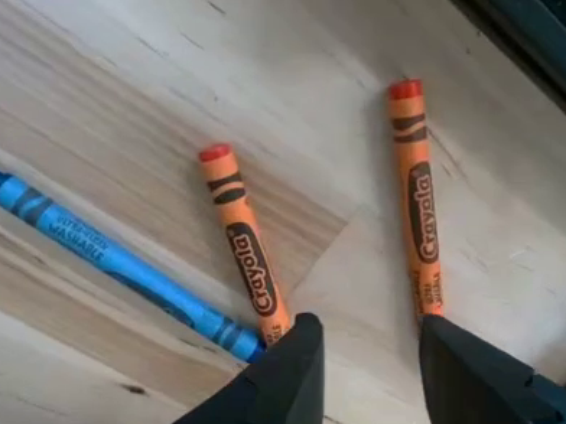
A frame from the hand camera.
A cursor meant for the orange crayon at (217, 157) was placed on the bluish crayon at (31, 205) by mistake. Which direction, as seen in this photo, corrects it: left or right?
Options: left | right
right
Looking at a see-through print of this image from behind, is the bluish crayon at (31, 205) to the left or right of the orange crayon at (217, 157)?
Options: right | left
right
